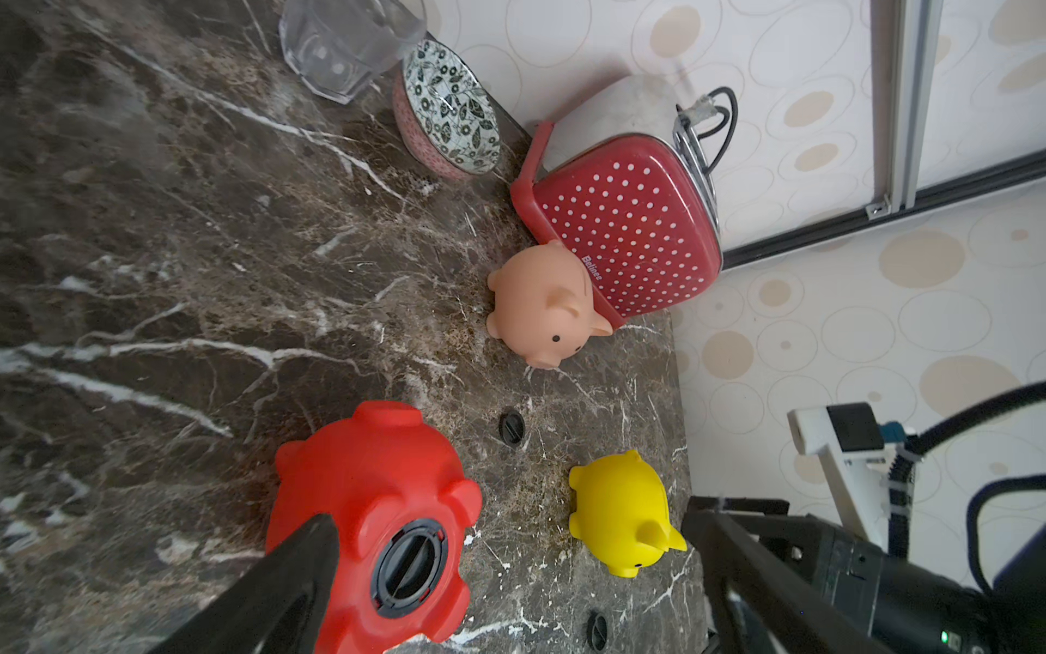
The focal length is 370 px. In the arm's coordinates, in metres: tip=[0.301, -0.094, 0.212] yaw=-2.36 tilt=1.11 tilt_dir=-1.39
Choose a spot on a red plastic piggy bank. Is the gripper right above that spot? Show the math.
Red plastic piggy bank: at (376, 471)
Where the gripper would land: (268, 501)
Offset right in the image ≈ 0.017 m
Offset up in the image ≈ 0.016 m
Image right, in the arm's axes = (cos(yaw), sin(yaw)) = (cos(-2.36), sin(-2.36)) = (-0.710, -0.704)
Image up, in the arm's axes = (-sin(yaw), cos(yaw)) = (0.704, -0.710)
Move = offset right × image right + offset up × image up = 0.017 × (-0.710, -0.704) + 0.016 × (0.704, -0.710) = (-0.001, -0.023) m
New position = tip + move = (0.301, -0.094) + (-0.001, -0.023) = (0.300, -0.117) m
Distance to move = √((-0.001)² + (-0.023)²) = 0.023 m
Lined up (within 0.02 m)? 0.023 ≥ 0.02, so no
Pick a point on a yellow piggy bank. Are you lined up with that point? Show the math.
Yellow piggy bank: at (619, 521)
Where the gripper would land: (268, 501)
Offset right in the image ≈ 0.316 m
Offset up in the image ≈ -0.031 m
Image right, in the arm's axes = (cos(yaw), sin(yaw)) = (cos(-2.36), sin(-2.36)) = (-0.710, -0.704)
Image up, in the arm's axes = (-sin(yaw), cos(yaw)) = (0.704, -0.710)
Move = offset right × image right + offset up × image up = 0.316 × (-0.710, -0.704) + (-0.031) × (0.704, -0.710) = (-0.246, -0.200) m
New position = tip + move = (0.301, -0.094) + (-0.246, -0.200) = (0.055, -0.294) m
Distance to move = √((-0.246)² + (-0.200)²) = 0.317 m
Lined up (within 0.02 m)? 0.317 ≥ 0.02, so no
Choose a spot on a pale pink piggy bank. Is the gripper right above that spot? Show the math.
Pale pink piggy bank: at (542, 319)
Where the gripper would land: (268, 501)
Offset right in the image ≈ 0.172 m
Offset up in the image ≈ 0.141 m
Image right, in the arm's axes = (cos(yaw), sin(yaw)) = (cos(-2.36), sin(-2.36)) = (-0.710, -0.704)
Image up, in the arm's axes = (-sin(yaw), cos(yaw)) = (0.704, -0.710)
Move = offset right × image right + offset up × image up = 0.172 × (-0.710, -0.704) + 0.141 × (0.704, -0.710) = (-0.023, -0.221) m
New position = tip + move = (0.301, -0.094) + (-0.023, -0.221) = (0.278, -0.315) m
Distance to move = √((-0.023)² + (-0.221)²) = 0.222 m
Lined up (within 0.02 m)? 0.222 ≥ 0.02, so no
